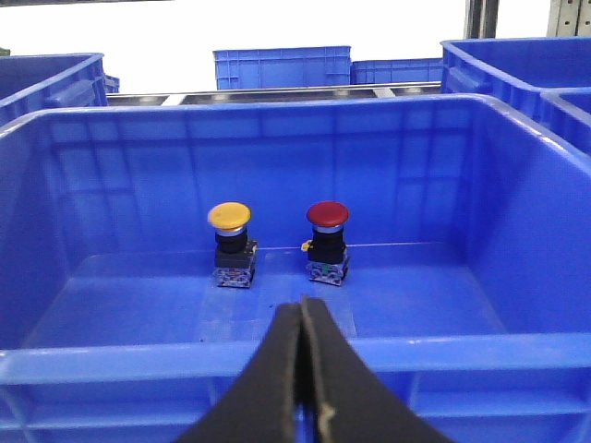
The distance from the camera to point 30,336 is 37.4 cm.
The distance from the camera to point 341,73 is 118.4 cm.
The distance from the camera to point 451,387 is 15.8 cm.
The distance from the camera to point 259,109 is 40.4 cm.
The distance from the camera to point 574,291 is 27.3 cm.
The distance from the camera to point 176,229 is 46.4 cm.
